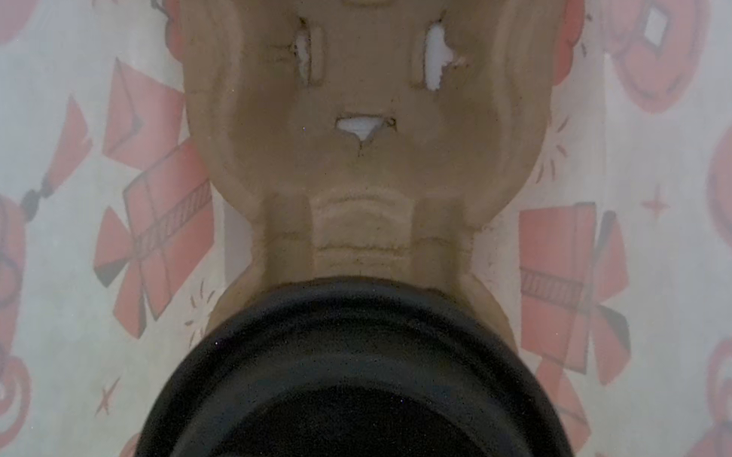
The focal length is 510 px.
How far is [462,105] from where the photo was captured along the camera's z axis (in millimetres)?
145

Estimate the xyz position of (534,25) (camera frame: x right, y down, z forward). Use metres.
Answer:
(0.044, -0.051, 0.135)

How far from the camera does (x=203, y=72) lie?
0.136 meters

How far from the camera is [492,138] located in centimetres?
13.9

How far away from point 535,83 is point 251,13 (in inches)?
3.12

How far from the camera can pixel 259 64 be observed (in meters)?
0.140

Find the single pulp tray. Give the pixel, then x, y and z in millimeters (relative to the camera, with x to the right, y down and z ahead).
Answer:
(370, 47), at (1, -51, 150)

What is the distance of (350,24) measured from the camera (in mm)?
150

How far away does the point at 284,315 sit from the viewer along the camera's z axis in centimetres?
8.7

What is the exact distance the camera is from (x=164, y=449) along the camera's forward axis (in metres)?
0.086

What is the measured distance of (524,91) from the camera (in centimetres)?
13.8

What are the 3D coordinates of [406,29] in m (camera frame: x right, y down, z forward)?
(0.012, -0.056, 0.150)
